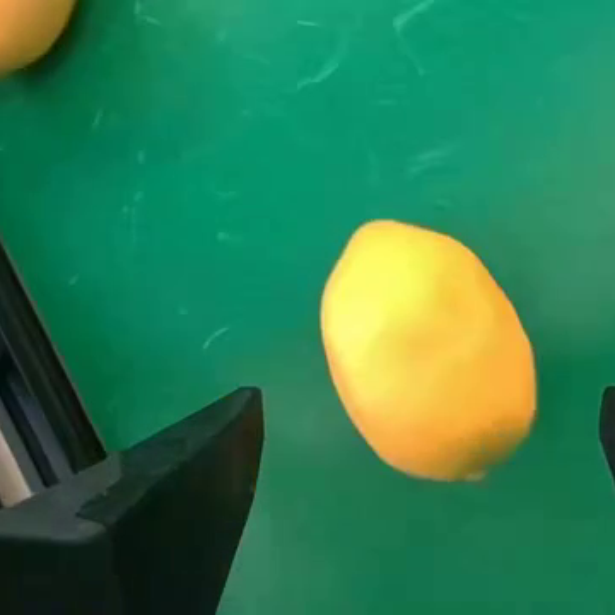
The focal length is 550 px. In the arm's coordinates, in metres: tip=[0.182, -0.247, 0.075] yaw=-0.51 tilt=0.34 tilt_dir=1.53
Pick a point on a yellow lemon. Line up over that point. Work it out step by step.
Yellow lemon: at (427, 352)
Spot straight below the gripper: (443, 385)
Gap right in the image: about -0.004 m
Gap up in the image: about 0.008 m
Image right, in the arm's axes = (cos(yaw), sin(yaw)) = (cos(-0.51), sin(-0.51)) = (0.873, -0.488)
Image up, in the arm's axes = (-sin(yaw), cos(yaw)) = (0.488, 0.873)
Move = gap right * image right + gap up * image up = -0.004 * (0.873, -0.488) + 0.008 * (0.488, 0.873) = (0.000, 0.009) m
Target = tip + move = (0.182, -0.247) + (0.000, 0.009) = (0.182, -0.238) m
Distance to move = sqrt(0.000^2 + 0.009^2) = 0.009 m
Lined up already (within 0.02 m)? 0.009 < 0.02, so yes
